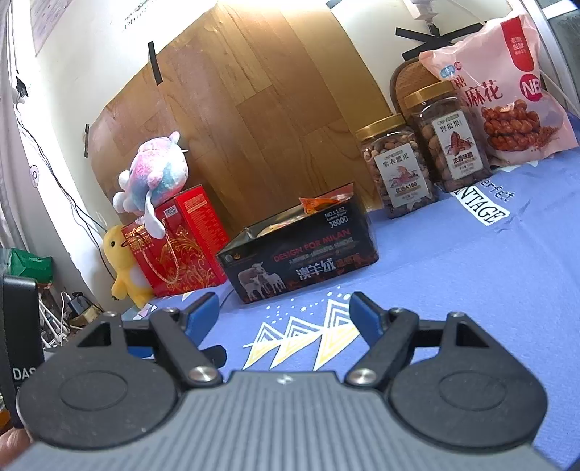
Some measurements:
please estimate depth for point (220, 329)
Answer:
32.9 cm
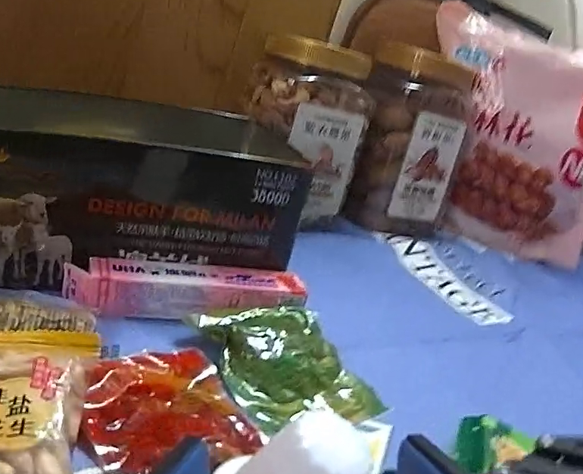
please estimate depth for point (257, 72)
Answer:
45.1 cm
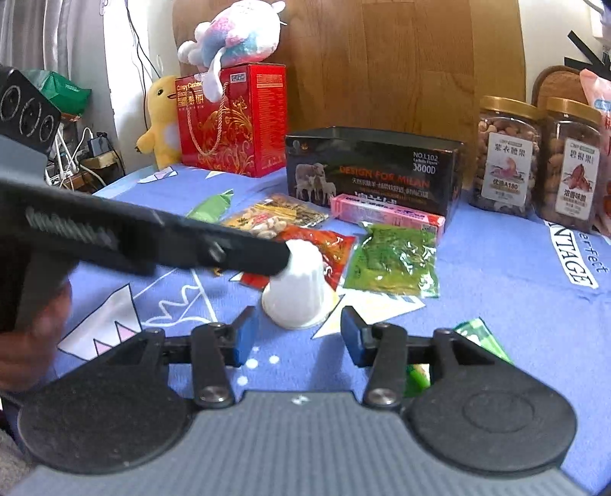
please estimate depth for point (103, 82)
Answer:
55.8 cm
